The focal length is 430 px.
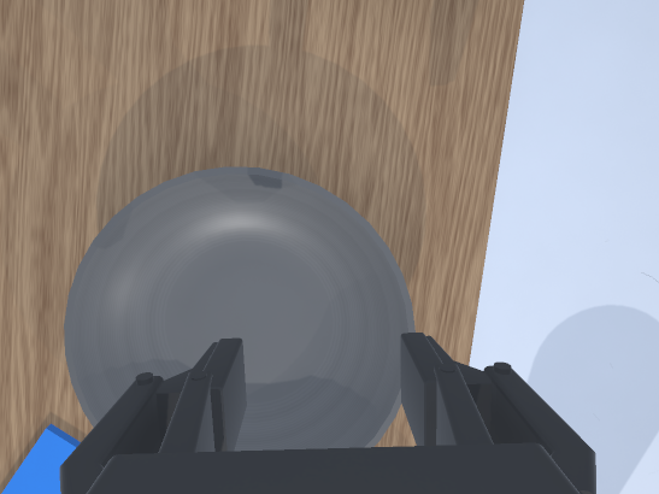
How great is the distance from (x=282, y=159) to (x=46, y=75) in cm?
11.7

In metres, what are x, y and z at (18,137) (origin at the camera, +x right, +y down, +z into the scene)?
(-0.149, -0.052, 0.195)

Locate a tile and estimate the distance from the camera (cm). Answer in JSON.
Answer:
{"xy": [36, 481], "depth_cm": 21.6}

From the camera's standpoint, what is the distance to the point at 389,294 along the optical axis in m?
0.192

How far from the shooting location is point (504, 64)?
0.202 m

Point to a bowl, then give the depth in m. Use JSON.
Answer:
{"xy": [254, 288], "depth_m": 0.208}

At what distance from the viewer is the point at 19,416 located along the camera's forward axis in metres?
0.215

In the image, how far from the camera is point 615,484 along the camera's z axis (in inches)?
9.39

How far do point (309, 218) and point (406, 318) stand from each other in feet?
0.201

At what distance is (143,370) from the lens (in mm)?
204

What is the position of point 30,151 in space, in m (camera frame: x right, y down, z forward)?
(-0.143, -0.046, 0.196)

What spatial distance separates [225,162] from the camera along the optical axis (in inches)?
7.95

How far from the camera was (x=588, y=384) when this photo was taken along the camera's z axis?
229 millimetres

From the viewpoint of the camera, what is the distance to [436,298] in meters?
0.217
